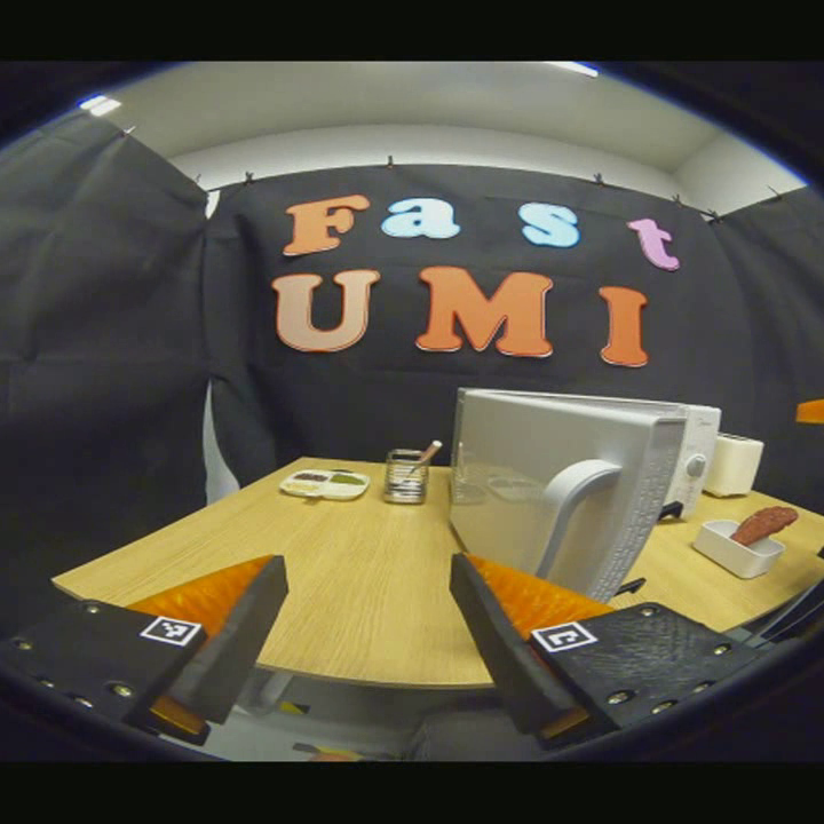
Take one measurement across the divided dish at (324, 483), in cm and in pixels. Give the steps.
Physical span ~ 18.3 cm
Opposite edges: (279, 485), (369, 485)
Span in the image = 369 - 279 = 90 px
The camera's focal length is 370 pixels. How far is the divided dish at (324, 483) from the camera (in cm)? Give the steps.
Distance from the camera = focal length * physical span / span in the image = 370 * 18.3 / 90 = 75.2 cm
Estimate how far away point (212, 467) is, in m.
1.194
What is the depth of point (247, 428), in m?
1.200
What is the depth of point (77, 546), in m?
0.653
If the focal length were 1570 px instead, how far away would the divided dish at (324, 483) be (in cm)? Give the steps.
Distance from the camera = focal length * physical span / span in the image = 1570 * 18.3 / 90 = 319.2 cm
